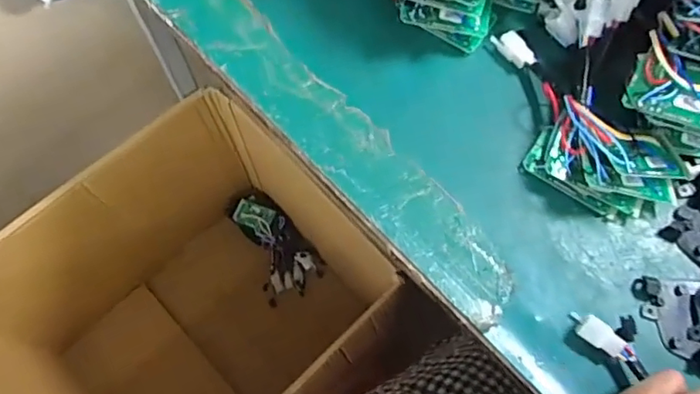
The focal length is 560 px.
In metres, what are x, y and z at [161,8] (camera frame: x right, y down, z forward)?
(-0.175, -0.176, 0.518)

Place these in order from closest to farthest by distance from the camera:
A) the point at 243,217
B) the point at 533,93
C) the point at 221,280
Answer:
1. the point at 533,93
2. the point at 243,217
3. the point at 221,280

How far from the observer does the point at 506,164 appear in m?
0.469

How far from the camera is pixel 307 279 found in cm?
117.3

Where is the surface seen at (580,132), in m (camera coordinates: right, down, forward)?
(0.179, -0.050, 0.432)

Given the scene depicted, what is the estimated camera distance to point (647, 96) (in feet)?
1.333

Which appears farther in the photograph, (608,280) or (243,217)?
(243,217)

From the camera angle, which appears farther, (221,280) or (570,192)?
(221,280)

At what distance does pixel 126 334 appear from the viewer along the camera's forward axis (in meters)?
1.149

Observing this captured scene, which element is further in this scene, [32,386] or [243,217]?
[243,217]

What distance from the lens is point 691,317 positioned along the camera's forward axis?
1.349 ft

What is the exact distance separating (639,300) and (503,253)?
10.6 cm

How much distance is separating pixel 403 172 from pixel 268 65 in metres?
0.158

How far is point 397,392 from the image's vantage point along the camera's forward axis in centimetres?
56.2

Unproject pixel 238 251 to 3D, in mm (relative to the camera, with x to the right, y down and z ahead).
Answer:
(-254, 124, 1262)

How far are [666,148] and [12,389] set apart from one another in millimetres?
987

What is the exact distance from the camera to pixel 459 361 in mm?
598

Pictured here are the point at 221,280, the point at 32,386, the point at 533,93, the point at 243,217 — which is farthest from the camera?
the point at 221,280

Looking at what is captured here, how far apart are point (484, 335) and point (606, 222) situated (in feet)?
0.446

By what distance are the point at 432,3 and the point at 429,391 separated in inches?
14.57

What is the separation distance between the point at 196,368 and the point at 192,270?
210 millimetres

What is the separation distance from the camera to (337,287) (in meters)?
1.191

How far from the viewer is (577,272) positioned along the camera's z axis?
42.9 cm
